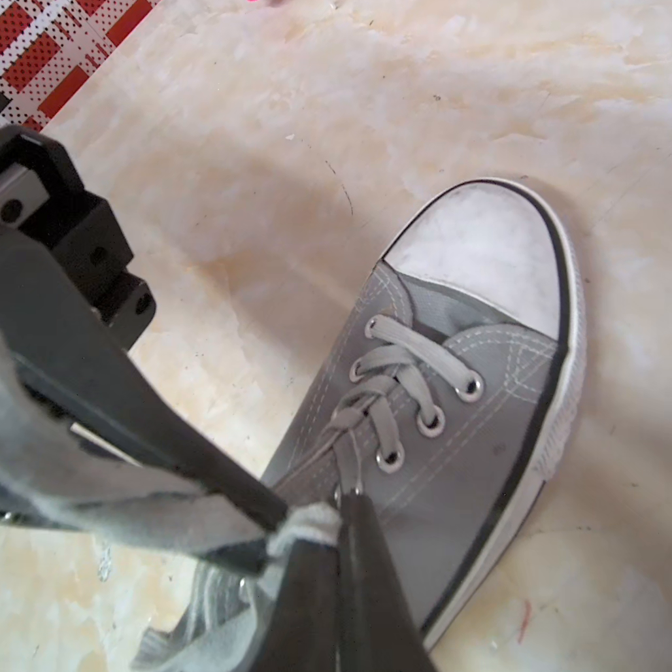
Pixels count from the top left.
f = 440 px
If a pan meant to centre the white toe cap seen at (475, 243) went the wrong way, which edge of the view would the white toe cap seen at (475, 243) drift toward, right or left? Right.
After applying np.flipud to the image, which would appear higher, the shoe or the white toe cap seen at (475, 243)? The shoe.
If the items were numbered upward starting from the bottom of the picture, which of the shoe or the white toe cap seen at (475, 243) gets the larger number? The white toe cap.
